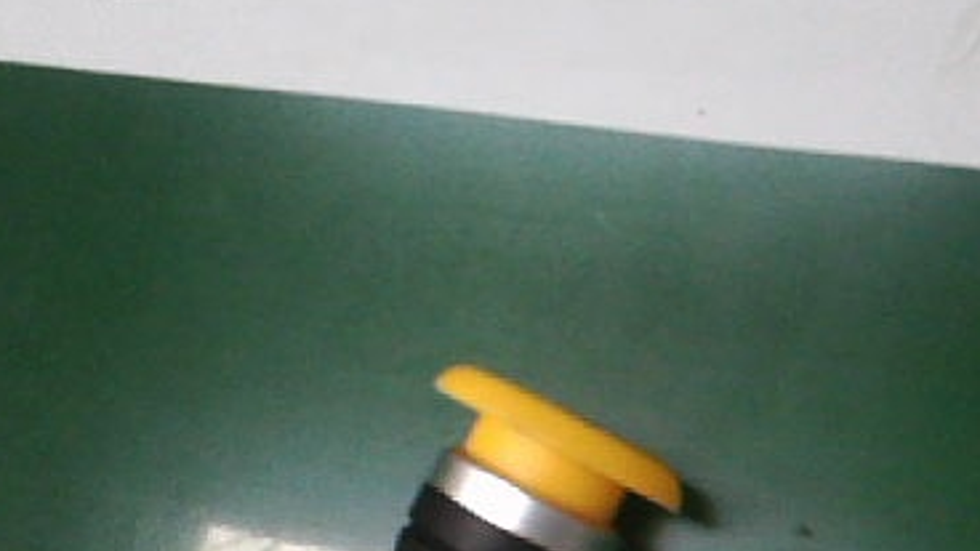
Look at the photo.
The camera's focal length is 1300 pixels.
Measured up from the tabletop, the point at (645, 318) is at 0.0 inches.
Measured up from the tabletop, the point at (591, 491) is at 0.9 inches.
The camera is 7.6 inches above the tabletop.
